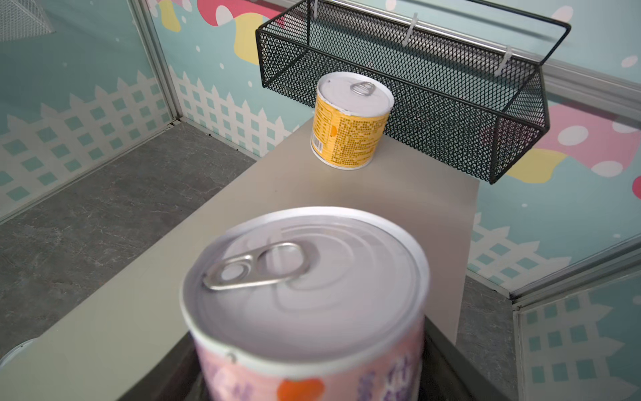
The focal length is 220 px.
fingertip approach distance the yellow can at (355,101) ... 15.9 cm.
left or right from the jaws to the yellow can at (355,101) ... Right.
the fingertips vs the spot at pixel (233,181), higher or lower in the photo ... Lower.
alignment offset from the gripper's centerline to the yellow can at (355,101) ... 4.0 cm to the right / 6.4 cm up.
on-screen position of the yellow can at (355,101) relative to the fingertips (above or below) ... Above.
